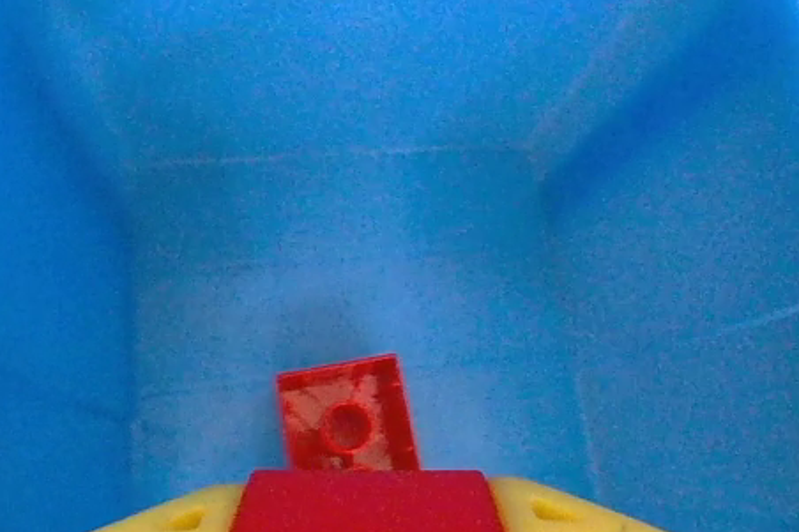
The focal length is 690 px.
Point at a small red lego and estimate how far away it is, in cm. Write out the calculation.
Pixel: (343, 409)
Edges: (286, 433), (408, 410)
Apparent size = √((408 - 286)² + (433 - 410)²) = 124 px
True size ≈ 3.1 cm
Depth = focal length × true size / apparent size = 690 × 3.1 / 124 = 17.2 cm
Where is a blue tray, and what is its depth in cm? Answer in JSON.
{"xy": [170, 121], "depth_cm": 17.8}
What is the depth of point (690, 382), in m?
0.151
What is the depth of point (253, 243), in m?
0.200
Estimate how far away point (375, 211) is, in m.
0.208
